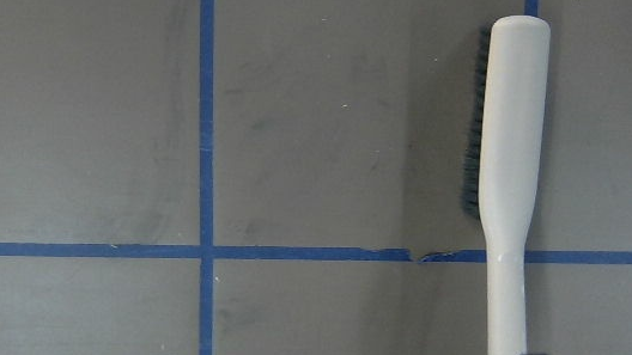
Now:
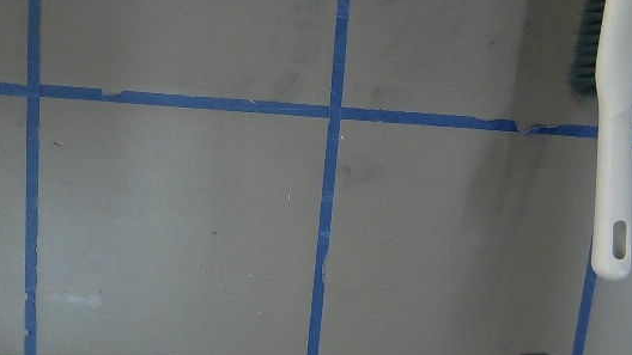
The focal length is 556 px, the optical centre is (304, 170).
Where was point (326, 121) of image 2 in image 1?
[197, 262]
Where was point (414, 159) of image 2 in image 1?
[299, 297]
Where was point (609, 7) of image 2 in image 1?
[486, 138]
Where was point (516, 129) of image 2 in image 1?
[409, 258]
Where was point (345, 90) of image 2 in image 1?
[215, 227]
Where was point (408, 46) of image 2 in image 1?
[282, 176]
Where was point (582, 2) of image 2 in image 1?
[468, 120]
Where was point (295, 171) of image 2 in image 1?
[166, 318]
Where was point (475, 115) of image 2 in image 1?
[362, 246]
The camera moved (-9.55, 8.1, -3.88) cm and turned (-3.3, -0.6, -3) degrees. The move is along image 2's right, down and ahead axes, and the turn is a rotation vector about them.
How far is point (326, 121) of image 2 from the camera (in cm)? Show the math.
In image 1: (197, 262)
Lens distortion: small
With the camera's turn undone = (197, 262) rotated by (3.3, 0.6, 3) degrees = (200, 224)
Shift in x = 200 - 326 = -126 px
Pixels from centre = 200 - 304 = -104 px
Depth = (focal length * move right - pixels from centre * move ahead) / shift = (556 * (-9.55) - (-104) * (-3.88)) / (-126) = (-5309.8 - 403.52) / (-126) = -5713.32 / (-126) = 45.3 cm
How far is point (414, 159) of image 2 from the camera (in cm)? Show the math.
In image 1: (299, 297)
Lens distortion: small
With the camera's turn undone = (299, 297) rotated by (3.3, 0.6, 3) degrees = (299, 263)
Shift in x = 299 - 414 = -115 px
Pixels from centre = 299 - 304 = -5 px
Depth = (focal length * move right - pixels from centre * move ahead) / shift = (556 * (-9.55) - (-5) * (-3.88)) / (-115) = (-5309.8 - 19.4) / (-115) = -5329.2 / (-115) = 46.3 cm
